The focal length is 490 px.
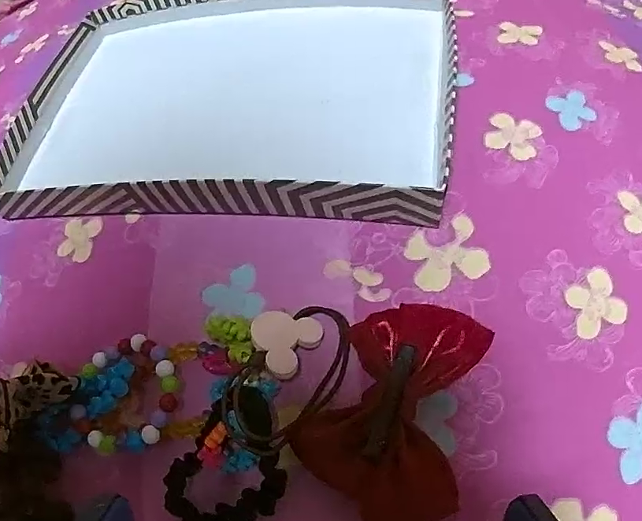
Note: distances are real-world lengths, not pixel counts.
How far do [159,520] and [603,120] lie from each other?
0.374 meters

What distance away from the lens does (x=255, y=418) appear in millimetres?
209

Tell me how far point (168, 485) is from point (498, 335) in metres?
0.177

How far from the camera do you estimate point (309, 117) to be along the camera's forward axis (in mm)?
317

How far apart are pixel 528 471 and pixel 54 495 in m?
0.255

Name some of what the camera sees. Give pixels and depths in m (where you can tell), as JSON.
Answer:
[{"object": "striped box", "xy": [219, 201], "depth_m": 0.272}, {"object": "black scrunchie", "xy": [225, 512], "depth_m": 0.196}, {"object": "leopard-print bow", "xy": [20, 405], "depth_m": 0.208}, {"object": "coloured bead bracelet", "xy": [131, 395]}, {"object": "red bow", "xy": [387, 429], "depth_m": 0.200}]

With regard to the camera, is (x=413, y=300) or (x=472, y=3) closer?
(x=413, y=300)

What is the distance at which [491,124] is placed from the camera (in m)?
0.298

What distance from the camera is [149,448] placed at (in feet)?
0.748

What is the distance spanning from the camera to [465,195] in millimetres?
273

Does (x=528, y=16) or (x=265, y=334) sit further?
(x=528, y=16)

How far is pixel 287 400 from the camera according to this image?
9.07 inches

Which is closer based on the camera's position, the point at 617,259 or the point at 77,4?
the point at 617,259

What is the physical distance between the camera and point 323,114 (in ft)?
1.037

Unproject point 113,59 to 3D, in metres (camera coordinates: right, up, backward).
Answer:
(-0.188, 0.198, -0.400)

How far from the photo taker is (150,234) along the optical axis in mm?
295

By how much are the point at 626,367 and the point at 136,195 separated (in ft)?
0.950

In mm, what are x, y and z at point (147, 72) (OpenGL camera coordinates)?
(-143, 167, -377)
